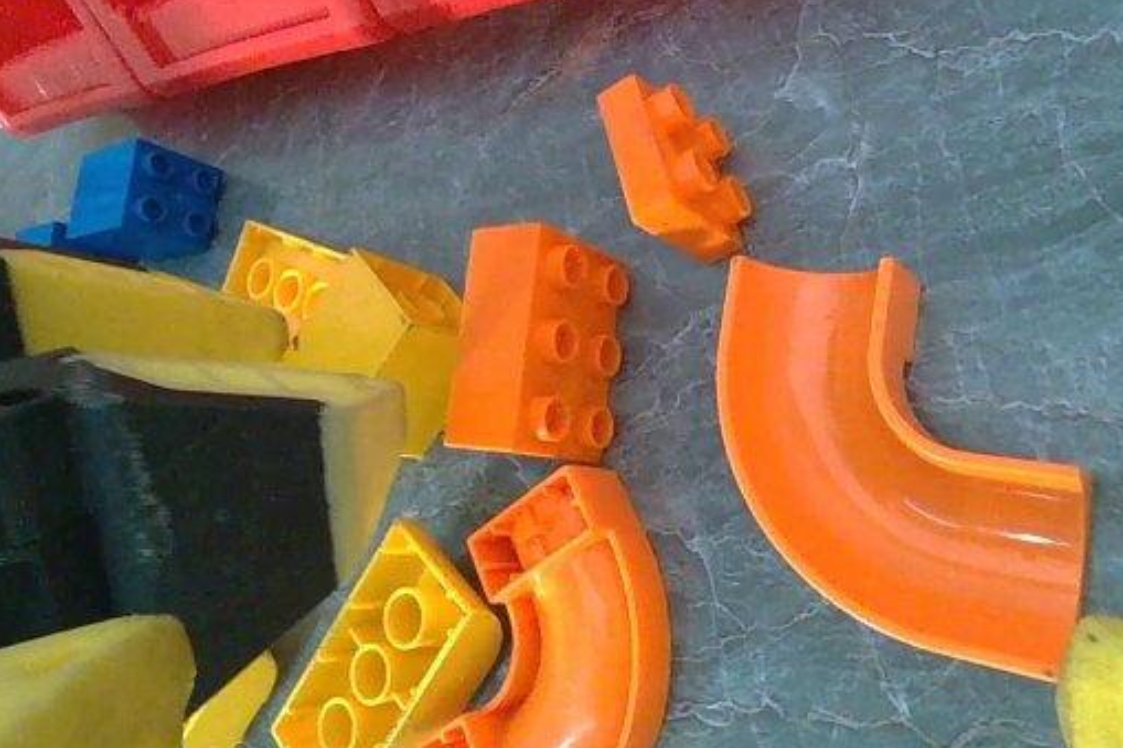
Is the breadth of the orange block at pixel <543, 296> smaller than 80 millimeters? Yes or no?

Yes

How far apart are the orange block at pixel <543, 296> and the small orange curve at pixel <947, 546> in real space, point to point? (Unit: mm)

90 millimeters

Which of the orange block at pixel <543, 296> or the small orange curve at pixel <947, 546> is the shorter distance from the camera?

The small orange curve

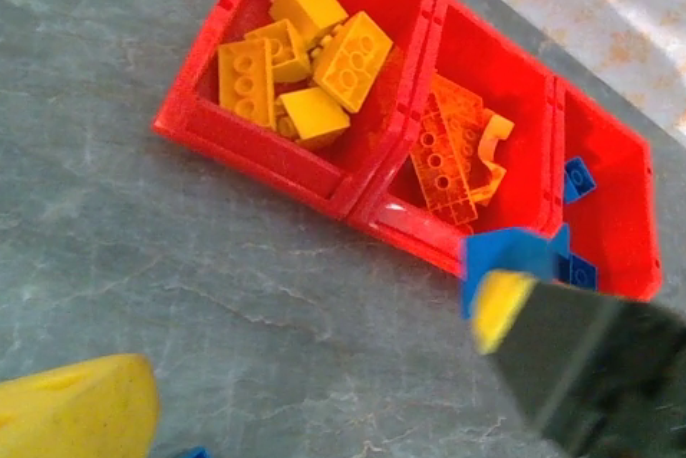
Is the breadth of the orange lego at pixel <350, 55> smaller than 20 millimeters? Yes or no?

No

